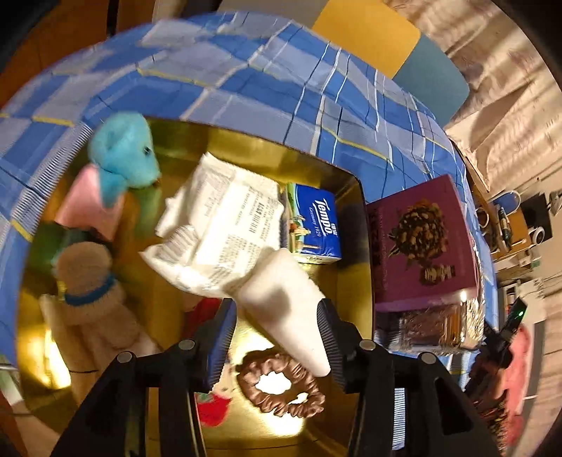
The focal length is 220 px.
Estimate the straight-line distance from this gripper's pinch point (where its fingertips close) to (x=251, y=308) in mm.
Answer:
18

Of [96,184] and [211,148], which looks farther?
[211,148]

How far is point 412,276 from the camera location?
145mm

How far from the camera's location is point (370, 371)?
0.198 ft

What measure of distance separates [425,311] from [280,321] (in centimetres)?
15.3

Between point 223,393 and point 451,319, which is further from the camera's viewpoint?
point 451,319

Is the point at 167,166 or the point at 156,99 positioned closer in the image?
the point at 167,166

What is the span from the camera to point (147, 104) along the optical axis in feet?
0.678

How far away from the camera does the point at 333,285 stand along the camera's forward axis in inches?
8.08

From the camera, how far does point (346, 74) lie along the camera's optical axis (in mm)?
410

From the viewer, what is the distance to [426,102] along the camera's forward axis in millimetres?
619

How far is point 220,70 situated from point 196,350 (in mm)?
410

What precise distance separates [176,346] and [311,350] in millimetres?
106

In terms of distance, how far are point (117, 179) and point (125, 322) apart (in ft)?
0.349

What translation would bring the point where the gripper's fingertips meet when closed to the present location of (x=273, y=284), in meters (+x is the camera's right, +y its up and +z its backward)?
(-0.002, 0.009, -0.012)

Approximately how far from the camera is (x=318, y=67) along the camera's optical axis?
380 mm

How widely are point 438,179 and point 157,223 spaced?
25.0cm

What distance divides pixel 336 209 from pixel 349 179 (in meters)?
0.035

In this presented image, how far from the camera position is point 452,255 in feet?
0.394

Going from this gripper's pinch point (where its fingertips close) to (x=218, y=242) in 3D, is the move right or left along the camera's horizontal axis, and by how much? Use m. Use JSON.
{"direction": "left", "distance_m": 0.039}

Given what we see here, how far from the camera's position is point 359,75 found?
45.8 centimetres

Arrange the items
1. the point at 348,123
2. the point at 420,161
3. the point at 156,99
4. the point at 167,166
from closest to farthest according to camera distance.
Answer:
the point at 167,166
the point at 156,99
the point at 348,123
the point at 420,161

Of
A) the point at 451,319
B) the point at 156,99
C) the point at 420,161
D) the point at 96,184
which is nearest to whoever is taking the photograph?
the point at 96,184

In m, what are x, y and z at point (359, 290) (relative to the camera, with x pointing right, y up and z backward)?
(0.072, -0.038, -0.174)

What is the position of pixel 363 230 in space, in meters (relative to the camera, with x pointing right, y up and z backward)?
(0.079, 0.014, -0.185)

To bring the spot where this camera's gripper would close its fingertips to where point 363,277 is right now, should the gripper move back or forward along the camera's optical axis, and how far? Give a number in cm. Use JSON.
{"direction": "forward", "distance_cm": 4.3}

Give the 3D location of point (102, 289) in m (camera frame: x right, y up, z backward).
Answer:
(-0.109, -0.028, -0.102)
